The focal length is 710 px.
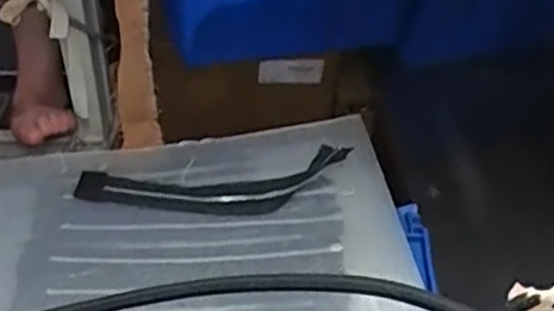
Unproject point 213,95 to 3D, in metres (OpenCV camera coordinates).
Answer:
(-0.104, -0.098, 1.171)

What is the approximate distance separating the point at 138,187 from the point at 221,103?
0.483m

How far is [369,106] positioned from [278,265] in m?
0.584

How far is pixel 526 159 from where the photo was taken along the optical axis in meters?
1.273

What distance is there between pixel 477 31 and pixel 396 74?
5.48 inches

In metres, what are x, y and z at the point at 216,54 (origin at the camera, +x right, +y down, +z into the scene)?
(-0.093, -0.155, 1.098)

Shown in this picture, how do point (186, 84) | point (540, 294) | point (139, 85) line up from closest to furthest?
point (540, 294), point (139, 85), point (186, 84)

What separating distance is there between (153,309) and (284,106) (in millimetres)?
687

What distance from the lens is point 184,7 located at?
1.020m

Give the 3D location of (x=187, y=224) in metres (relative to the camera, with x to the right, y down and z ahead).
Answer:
(-0.087, 0.067, 0.693)

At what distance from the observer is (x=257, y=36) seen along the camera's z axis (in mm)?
1103

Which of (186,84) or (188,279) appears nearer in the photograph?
(188,279)

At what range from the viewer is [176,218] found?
0.698m

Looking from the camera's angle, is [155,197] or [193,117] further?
[193,117]

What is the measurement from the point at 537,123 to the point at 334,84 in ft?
1.197

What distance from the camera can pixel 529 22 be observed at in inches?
46.59

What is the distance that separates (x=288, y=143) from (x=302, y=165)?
0.034 meters

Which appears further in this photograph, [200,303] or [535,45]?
[535,45]

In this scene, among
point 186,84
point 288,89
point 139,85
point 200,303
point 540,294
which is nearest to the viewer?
point 540,294

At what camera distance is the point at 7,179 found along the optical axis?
2.407 feet

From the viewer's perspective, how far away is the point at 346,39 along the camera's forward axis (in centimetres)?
118.1

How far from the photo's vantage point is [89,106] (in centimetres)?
94.8

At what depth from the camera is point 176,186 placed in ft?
2.395
